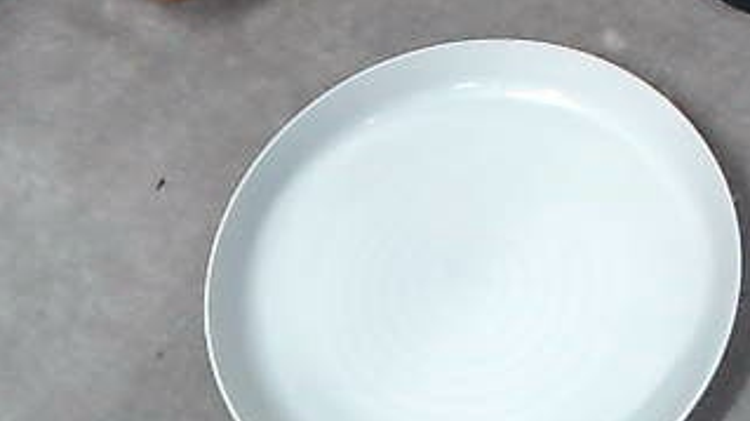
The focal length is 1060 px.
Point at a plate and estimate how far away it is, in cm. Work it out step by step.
Position in the image: (471, 297)
Edges: (205, 285), (739, 285)
Span in pixels = 739 - 205 = 534 px
Real span: about 18.3 cm
Distance = focal length * real span / span in pixels = 1060 * 18.3 / 534 = 36.3 cm
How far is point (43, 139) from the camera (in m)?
0.467
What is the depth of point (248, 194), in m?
0.403
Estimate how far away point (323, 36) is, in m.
0.444
